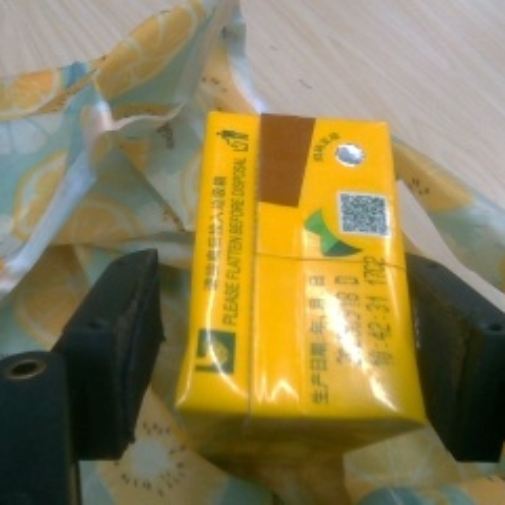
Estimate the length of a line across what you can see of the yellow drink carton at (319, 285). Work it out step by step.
True size: about 3.7 cm
Endpoints: (192, 285), (405, 285)
Size in the image = 405 - 192 = 213 px
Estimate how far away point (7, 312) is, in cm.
17.6
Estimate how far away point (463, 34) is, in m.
0.295
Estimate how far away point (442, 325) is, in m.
0.079
